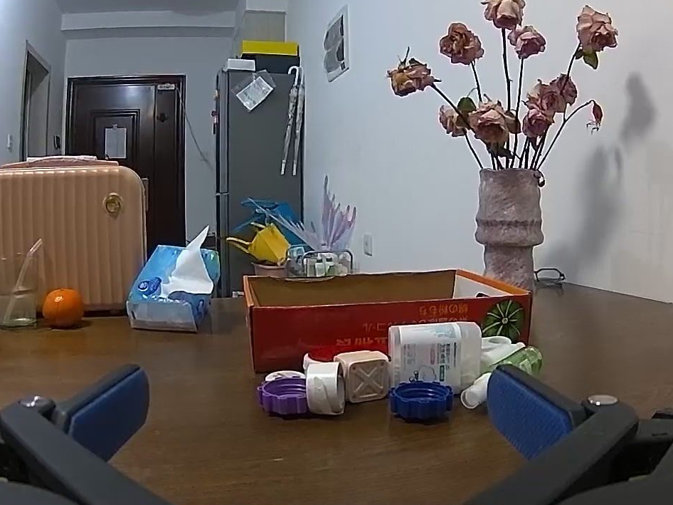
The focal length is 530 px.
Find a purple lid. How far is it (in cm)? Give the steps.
Location: (284, 394)
Edge pixels: (257, 396), (306, 396)
Size in the image = 306 − 257 = 49 px
Actual size ≈ 4.1 cm
Depth = focal length × actual size ÷ size in the image = 530 × 4.1 ÷ 49 = 44.3 cm
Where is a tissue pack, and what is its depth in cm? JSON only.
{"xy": [166, 301], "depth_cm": 69.3}
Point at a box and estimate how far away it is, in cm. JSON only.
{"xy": [292, 317], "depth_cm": 54.7}
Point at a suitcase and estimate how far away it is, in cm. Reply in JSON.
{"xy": [82, 208], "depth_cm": 77.5}
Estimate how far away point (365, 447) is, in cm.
37.3
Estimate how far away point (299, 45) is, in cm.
355.2
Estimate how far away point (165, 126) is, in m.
4.951
